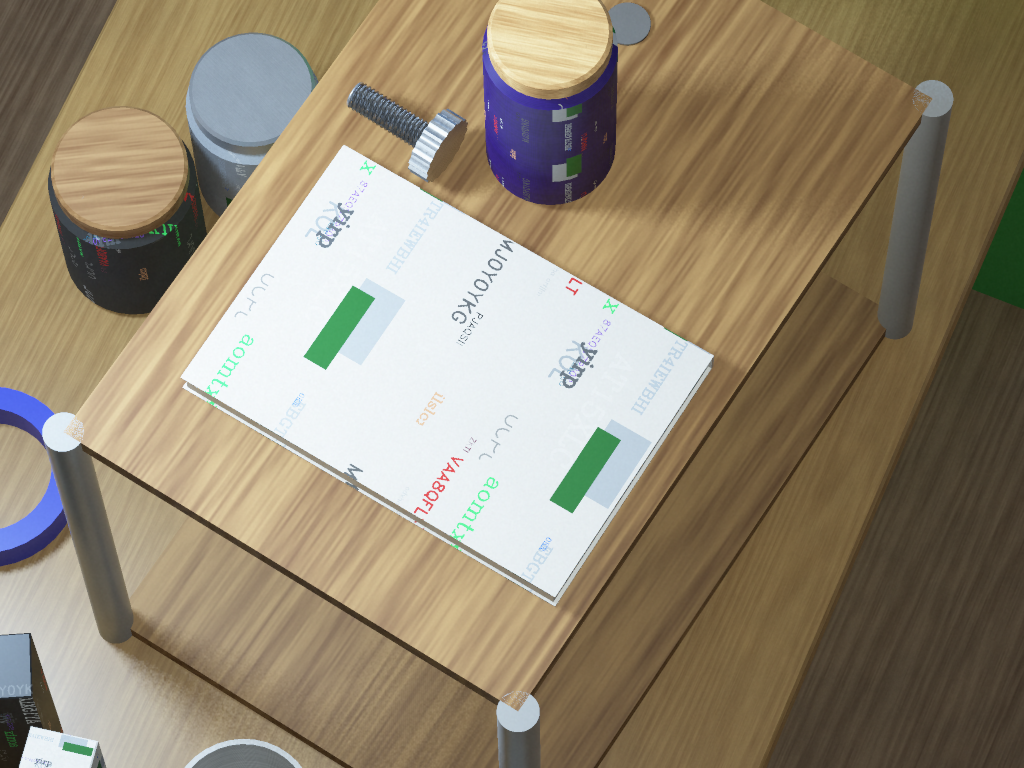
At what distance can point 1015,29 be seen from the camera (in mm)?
2812

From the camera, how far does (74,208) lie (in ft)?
8.665

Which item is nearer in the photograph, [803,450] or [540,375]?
[540,375]

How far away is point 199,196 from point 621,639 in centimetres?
35.4

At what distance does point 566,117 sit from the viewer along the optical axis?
2.332 meters

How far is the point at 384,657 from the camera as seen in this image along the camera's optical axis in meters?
2.655

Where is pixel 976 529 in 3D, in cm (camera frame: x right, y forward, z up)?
(33.3, 333.3, -10.4)

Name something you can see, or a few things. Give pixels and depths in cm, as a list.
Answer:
- jar (125, 206): 264.1 cm

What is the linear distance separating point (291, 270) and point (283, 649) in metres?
0.328

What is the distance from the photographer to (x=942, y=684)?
329.0 centimetres

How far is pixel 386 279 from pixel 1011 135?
0.536 meters

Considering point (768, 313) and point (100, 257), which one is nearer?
point (768, 313)

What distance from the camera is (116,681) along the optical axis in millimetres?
2664

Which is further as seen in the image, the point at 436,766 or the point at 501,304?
the point at 436,766

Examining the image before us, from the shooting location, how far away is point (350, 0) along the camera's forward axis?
2.825 meters

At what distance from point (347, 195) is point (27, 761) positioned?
343 mm

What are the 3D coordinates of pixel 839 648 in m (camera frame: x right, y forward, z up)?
(0.232, 3.301, -0.188)

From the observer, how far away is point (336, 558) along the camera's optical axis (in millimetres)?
2364
